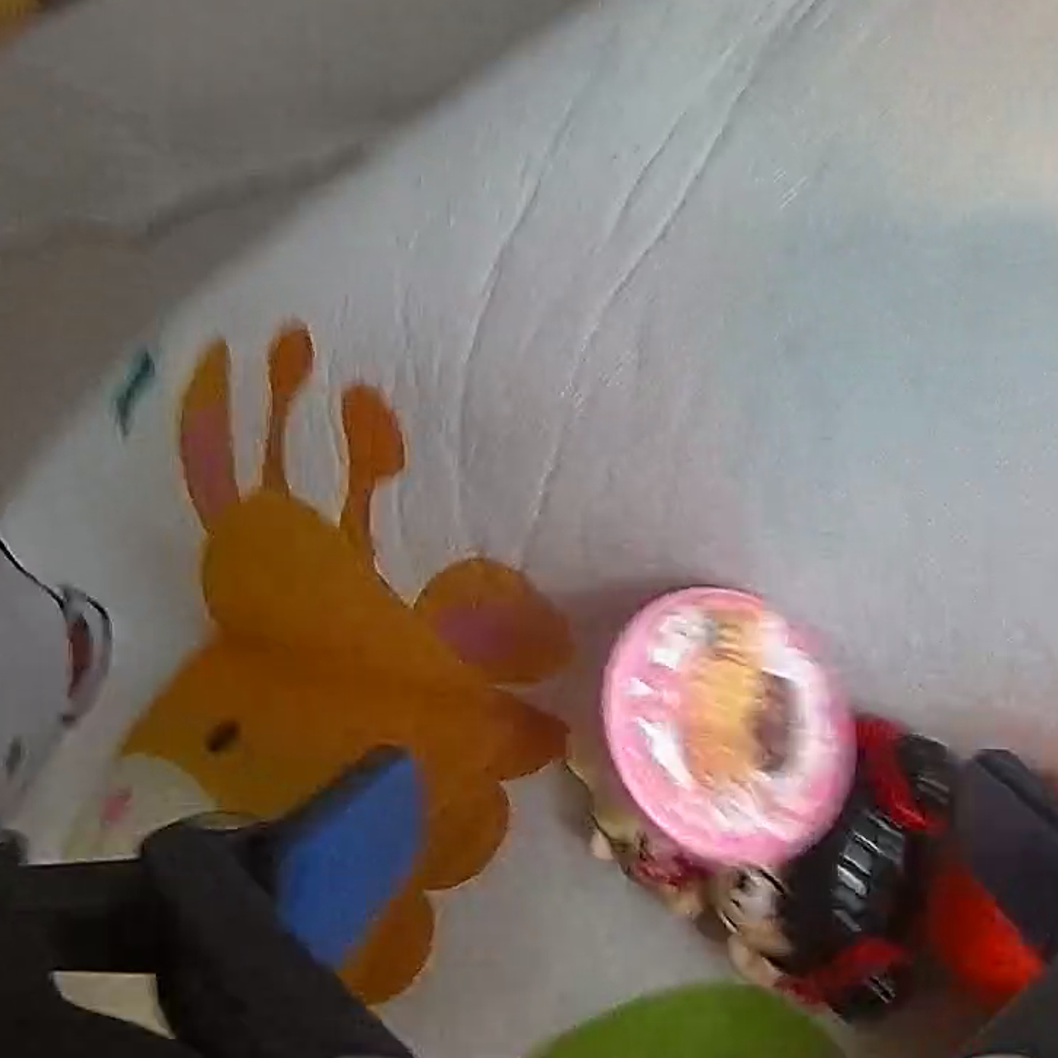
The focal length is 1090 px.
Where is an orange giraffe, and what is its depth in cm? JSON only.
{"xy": [321, 630], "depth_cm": 33.1}
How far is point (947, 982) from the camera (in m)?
0.219
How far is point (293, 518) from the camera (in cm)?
31.0
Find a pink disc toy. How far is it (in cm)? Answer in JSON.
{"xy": [726, 720], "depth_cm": 21.7}
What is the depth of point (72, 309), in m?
1.050
